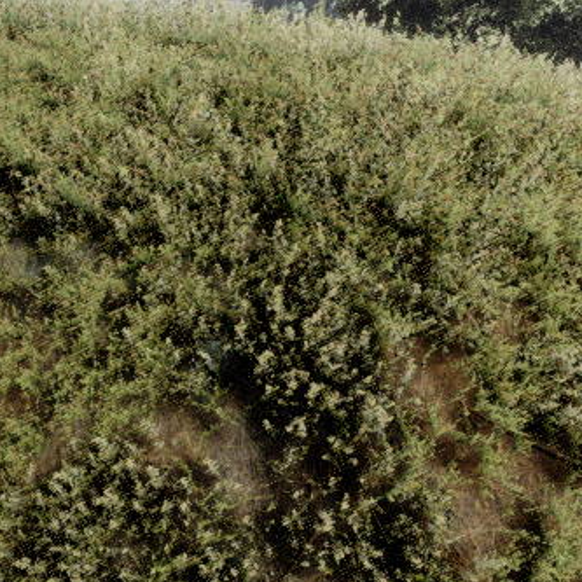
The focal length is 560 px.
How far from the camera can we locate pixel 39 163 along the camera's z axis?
213 centimetres

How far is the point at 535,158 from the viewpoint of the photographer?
217cm

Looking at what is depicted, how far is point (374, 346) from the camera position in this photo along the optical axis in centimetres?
184

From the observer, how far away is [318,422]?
1828 millimetres

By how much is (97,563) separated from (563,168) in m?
2.15

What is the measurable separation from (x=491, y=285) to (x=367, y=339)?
45cm

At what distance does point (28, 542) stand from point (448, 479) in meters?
1.28

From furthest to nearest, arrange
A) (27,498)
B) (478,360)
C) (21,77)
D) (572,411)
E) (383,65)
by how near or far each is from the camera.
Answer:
(383,65), (21,77), (478,360), (572,411), (27,498)

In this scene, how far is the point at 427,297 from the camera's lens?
202 cm

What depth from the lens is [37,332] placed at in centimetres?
187

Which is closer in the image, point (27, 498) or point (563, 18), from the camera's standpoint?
point (27, 498)

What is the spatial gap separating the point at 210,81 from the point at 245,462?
150 cm

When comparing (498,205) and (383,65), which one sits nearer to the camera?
(498,205)

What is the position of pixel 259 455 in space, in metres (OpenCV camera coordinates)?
(-0.11, 0.51, 1.78)

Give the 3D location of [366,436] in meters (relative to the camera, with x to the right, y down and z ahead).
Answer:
(0.20, 0.42, 1.72)

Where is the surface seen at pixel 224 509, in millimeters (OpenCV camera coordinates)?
(-214, 663, 1707)

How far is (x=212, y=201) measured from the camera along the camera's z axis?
80.4 inches

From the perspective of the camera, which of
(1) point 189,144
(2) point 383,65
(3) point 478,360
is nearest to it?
(3) point 478,360

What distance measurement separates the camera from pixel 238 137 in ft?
6.84

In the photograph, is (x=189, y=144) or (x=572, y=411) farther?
(x=189, y=144)

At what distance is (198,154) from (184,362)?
31.9 inches

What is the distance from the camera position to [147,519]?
1.68m

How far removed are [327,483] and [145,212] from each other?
1.12 metres
